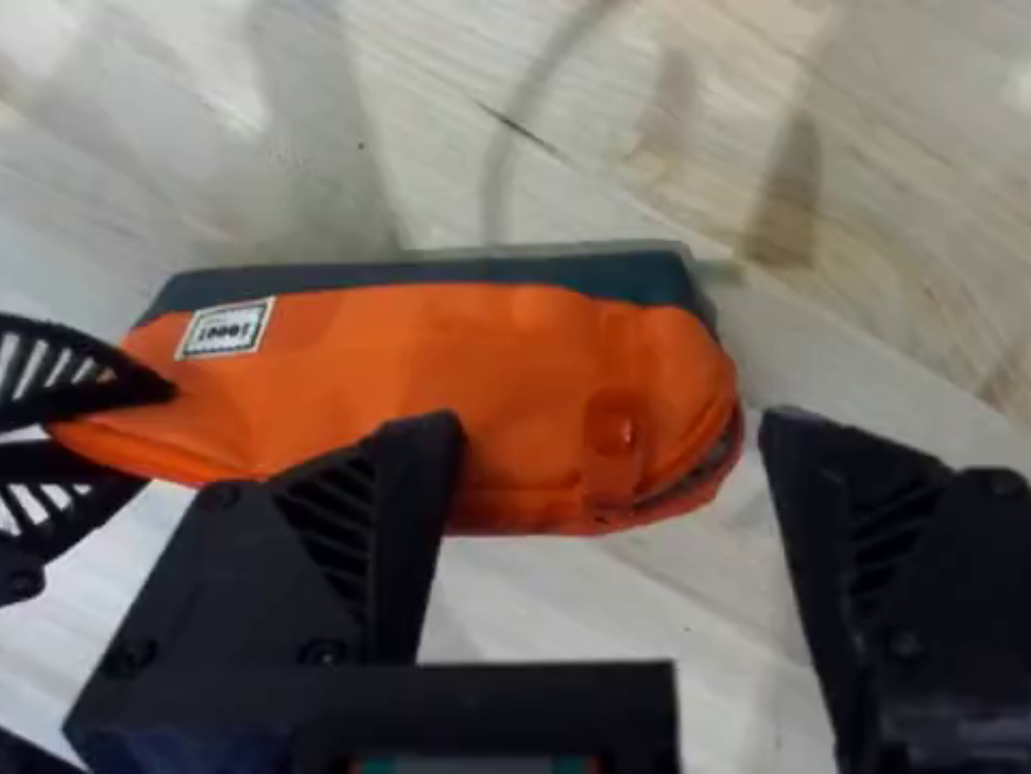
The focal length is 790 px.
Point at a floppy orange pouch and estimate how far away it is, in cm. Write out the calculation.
Position in the image: (555, 342)
Edges: (176, 397), (734, 386)
Span in the image = √((734 - 176)² + (397 - 386)²) = 558 px
Real span ≈ 17.5 cm
Depth = focal length × real span / span in the image = 790 × 17.5 / 558 = 24.8 cm
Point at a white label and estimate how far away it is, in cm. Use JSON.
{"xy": [224, 332], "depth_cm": 26.4}
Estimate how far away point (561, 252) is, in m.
0.280
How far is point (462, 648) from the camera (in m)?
0.365
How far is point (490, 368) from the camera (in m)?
0.224
